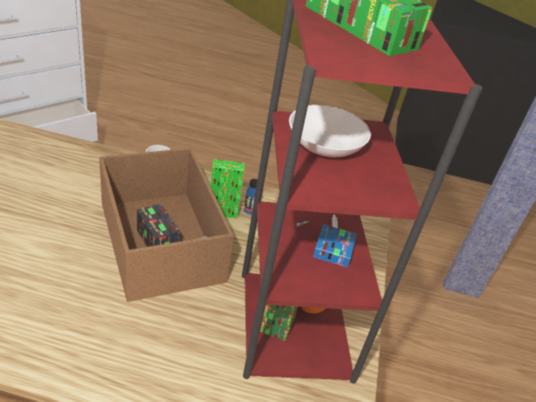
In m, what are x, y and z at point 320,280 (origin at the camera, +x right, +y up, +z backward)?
(0.109, -0.164, -1.163)

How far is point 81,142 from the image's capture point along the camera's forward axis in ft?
6.08

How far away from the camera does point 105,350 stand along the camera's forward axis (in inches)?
49.72

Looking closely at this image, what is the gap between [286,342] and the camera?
1.34m

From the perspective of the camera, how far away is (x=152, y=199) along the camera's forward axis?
1.68 meters

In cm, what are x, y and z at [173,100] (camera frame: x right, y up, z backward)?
(-56.5, 60.1, -336.2)

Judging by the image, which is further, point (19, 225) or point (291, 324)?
point (19, 225)

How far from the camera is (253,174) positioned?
2.91 meters

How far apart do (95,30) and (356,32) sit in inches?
136.48

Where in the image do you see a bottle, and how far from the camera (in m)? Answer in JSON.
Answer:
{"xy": [249, 196], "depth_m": 1.653}

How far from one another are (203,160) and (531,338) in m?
1.74

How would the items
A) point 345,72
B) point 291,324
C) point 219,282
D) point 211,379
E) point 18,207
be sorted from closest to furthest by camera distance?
point 345,72 < point 211,379 < point 291,324 < point 219,282 < point 18,207

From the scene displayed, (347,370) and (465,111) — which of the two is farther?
(347,370)

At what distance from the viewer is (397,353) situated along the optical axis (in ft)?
7.08

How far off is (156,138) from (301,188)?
7.140ft

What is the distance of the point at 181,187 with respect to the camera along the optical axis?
1.70 meters

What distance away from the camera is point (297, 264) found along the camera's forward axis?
1.19m

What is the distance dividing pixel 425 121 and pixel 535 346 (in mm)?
1271
